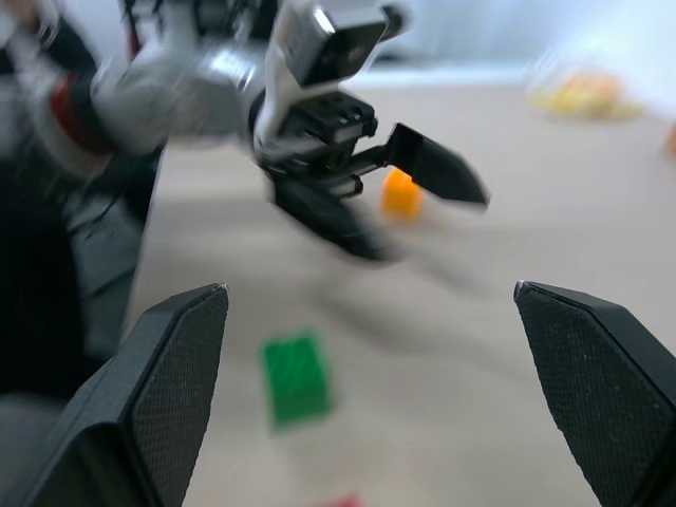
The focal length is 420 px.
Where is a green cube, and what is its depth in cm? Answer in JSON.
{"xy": [294, 363], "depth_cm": 19.4}
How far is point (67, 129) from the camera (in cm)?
29.6
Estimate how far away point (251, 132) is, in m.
0.26
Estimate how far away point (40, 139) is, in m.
0.30
